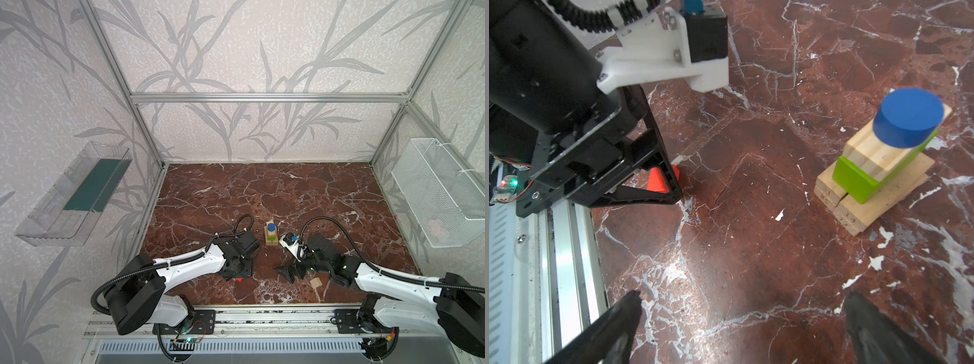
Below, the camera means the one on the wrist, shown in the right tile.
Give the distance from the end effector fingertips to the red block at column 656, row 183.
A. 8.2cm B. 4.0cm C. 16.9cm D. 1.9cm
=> C
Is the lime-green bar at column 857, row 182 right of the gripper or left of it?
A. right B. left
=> A
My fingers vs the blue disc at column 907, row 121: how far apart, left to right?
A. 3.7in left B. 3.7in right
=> B
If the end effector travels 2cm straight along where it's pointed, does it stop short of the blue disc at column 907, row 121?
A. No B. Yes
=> B
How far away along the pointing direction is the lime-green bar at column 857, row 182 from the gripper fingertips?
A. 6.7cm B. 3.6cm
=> A
